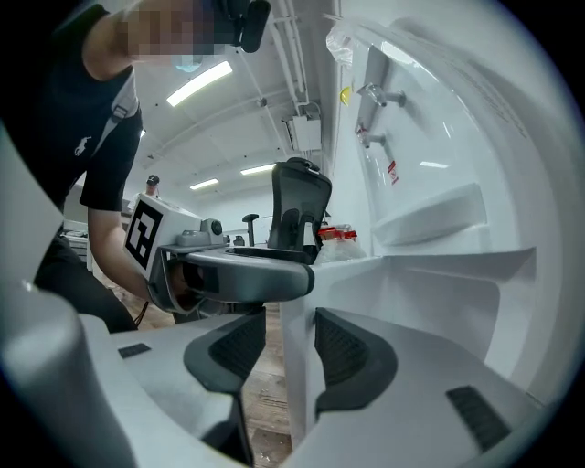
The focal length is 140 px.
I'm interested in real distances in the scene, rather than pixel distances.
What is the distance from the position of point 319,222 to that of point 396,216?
2.963 feet

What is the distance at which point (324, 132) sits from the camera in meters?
2.58

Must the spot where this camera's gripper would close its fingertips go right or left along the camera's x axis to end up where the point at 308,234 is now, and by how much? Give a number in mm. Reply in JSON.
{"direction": "right", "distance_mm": 109}

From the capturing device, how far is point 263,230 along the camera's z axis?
14.778ft

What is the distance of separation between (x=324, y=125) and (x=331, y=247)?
303.1 centimetres

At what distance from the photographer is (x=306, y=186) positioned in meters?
0.93

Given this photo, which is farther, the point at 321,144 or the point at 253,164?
the point at 253,164

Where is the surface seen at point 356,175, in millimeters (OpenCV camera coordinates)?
(644, -655, 1271)

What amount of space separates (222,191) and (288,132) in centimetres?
392.9

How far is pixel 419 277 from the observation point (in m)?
0.19

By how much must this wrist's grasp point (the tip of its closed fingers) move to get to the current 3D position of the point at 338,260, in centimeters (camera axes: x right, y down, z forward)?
(18.7, 2.6, 42.1)

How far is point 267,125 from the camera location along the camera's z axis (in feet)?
8.74

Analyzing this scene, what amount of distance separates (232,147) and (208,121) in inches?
39.74

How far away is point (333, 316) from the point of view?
86mm

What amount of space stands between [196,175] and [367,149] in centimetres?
554.0

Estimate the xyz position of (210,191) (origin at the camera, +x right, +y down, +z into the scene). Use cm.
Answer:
(-341.7, -201.6, 509.0)

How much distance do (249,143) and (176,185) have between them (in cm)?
351.6

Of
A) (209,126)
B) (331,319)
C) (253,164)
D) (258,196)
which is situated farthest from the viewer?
(258,196)

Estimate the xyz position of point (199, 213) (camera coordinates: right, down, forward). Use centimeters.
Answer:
(-405.6, -115.7, 531.3)

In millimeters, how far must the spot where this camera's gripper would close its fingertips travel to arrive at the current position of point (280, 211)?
787

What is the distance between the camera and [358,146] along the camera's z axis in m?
0.32

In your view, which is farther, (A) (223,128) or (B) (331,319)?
(A) (223,128)

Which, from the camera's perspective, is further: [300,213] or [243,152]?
[243,152]

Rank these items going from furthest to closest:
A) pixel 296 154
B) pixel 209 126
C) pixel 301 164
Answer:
1. pixel 296 154
2. pixel 209 126
3. pixel 301 164

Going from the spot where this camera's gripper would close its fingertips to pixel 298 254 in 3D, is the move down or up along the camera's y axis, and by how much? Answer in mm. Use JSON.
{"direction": "up", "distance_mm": 38}

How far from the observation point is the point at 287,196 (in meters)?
0.86

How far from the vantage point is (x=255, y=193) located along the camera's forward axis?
5.00 metres
